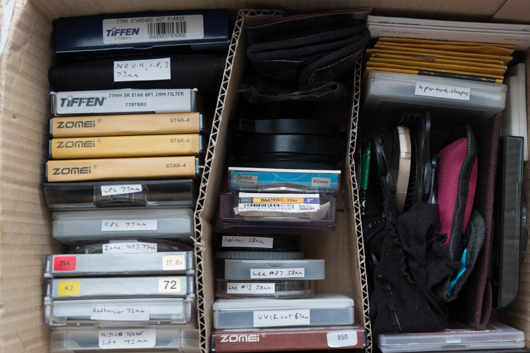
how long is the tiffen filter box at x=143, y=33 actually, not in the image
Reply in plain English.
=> The overall length of the tiffen filter box at x=143, y=33 works out to 4.2 inches.
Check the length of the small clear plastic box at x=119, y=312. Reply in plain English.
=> The longest measurement of the small clear plastic box at x=119, y=312 is around 3.4 inches.
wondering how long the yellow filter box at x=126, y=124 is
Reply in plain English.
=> The maximum extent of the yellow filter box at x=126, y=124 is roughly 3.7 inches.
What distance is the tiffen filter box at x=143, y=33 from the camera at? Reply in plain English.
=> The camera sees the tiffen filter box at x=143, y=33 at a depth of 14.1 inches.
